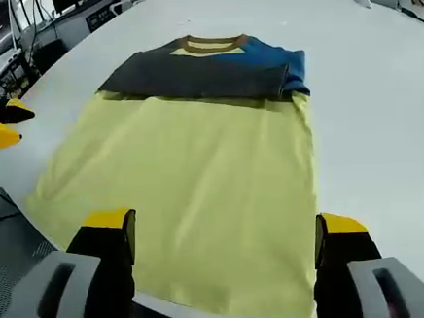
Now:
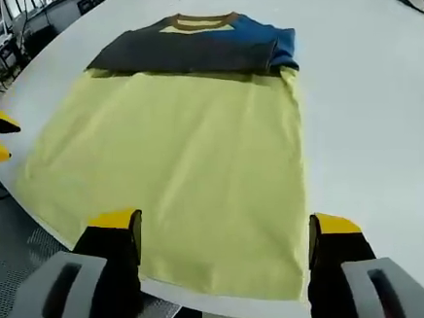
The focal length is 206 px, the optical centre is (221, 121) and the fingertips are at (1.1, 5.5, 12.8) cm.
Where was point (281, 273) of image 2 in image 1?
[294, 295]
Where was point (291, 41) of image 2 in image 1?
[301, 64]
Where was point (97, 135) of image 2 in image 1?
[111, 159]
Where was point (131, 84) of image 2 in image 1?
[145, 108]
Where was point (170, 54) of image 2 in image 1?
[182, 78]
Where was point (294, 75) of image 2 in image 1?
[305, 100]
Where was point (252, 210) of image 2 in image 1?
[266, 236]
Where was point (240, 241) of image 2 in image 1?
[255, 265]
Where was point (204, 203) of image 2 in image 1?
[220, 230]
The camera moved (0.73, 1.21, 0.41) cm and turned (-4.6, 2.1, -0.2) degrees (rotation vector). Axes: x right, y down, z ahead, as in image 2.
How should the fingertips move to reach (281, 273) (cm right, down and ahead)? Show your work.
Match in image 1: (294, 295)
Lens distortion: too large to triangulate
Depth ≈ 12.2 cm
Right of the camera ≈ 4.7 cm
Down from the camera ≈ 11.8 cm
From the fingertips = (right, down, depth) - fingertips = (4.7, 11.8, 12.2) - (1.1, 5.5, 12.8) = (3.6, 6.3, -0.6) cm
Is that point where the fingertips would close? no
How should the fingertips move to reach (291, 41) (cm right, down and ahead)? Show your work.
Match in image 1: (301, 64)
Lens distortion: too large to triangulate
Depth ≈ 29.2 cm
Right of the camera ≈ 11.0 cm
Down from the camera ≈ -12.5 cm
From the fingertips = (right, down, depth) - fingertips = (11.0, -12.5, 29.2) - (1.1, 5.5, 12.8) = (9.9, -18.0, 16.4) cm
Is that point where the fingertips would close? no
